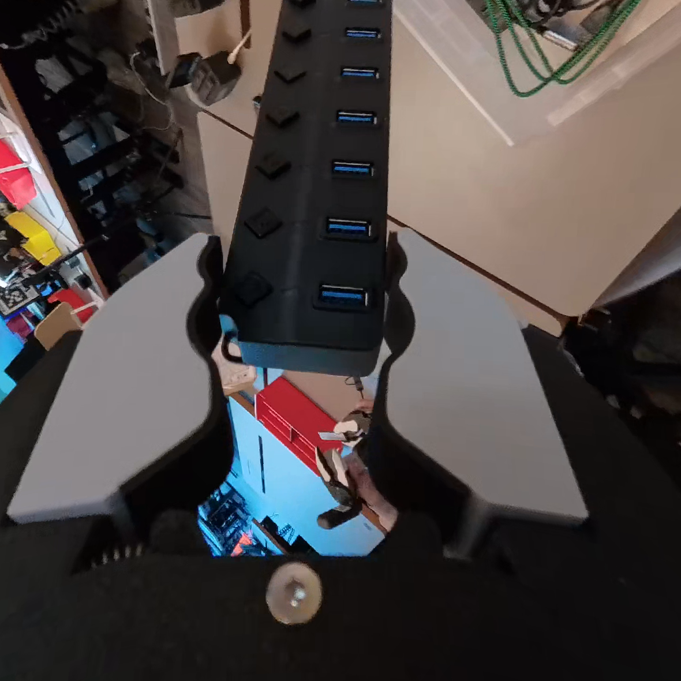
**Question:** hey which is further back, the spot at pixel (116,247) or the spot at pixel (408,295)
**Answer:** The spot at pixel (116,247)

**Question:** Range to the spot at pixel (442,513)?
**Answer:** 0.072 meters

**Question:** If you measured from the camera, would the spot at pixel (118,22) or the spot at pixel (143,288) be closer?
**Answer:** The spot at pixel (143,288)

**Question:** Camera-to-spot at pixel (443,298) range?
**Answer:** 0.104 meters

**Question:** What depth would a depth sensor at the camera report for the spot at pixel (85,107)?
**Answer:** 1.987 meters

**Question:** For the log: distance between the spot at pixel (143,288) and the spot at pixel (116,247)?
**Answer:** 3.116 meters

